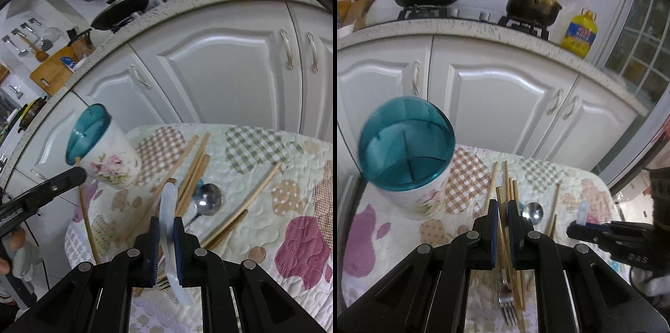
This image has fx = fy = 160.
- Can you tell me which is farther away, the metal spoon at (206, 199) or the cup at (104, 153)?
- the cup
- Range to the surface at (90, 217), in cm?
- approx. 30.6 cm
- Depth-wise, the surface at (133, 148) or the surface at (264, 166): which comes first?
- the surface at (264, 166)
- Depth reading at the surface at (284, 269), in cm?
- approx. 10.6 cm
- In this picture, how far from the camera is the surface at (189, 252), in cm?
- approx. 7.6 cm
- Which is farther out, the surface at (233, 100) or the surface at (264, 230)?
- the surface at (233, 100)
